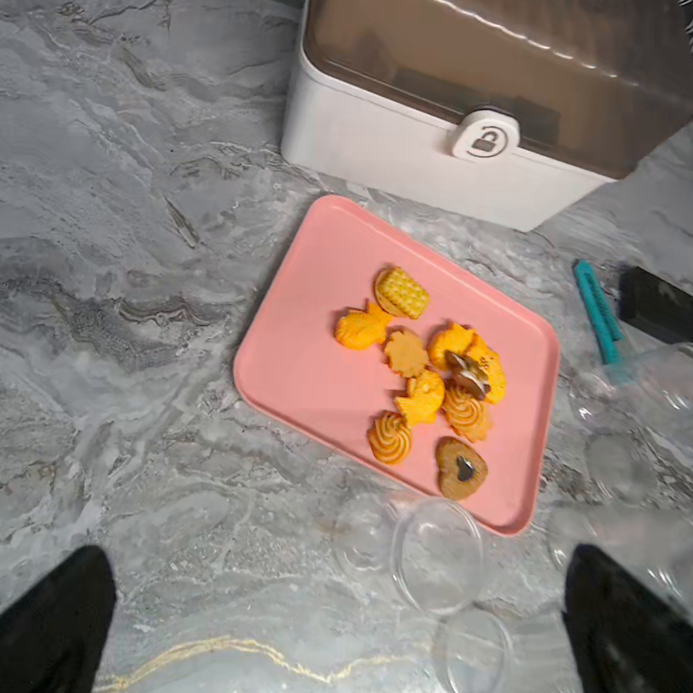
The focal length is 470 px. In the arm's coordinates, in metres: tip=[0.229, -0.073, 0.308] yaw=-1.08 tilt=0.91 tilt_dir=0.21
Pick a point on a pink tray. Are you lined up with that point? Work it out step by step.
Pink tray: at (316, 385)
Going straight down, the gripper lands at: (205, 537)
Error right in the image ≈ 0.083 m
Error up in the image ≈ 0.115 m
Image right, in the arm's axes = (cos(yaw), sin(yaw)) = (cos(-1.08), sin(-1.08)) = (0.471, -0.882)
Image up, in the arm's axes = (-sin(yaw), cos(yaw)) = (0.882, 0.471)
Move = error right × image right + error up × image up = 0.083 × (0.471, -0.882) + 0.115 × (0.882, 0.471) = (0.141, -0.019) m
New position = tip + move = (0.229, -0.073) + (0.141, -0.019) = (0.370, -0.092) m
Distance to move = √(0.141² + (-0.019)²) = 0.142 m
Lined up (within 0.02 m)? 0.142 ≥ 0.02, so no
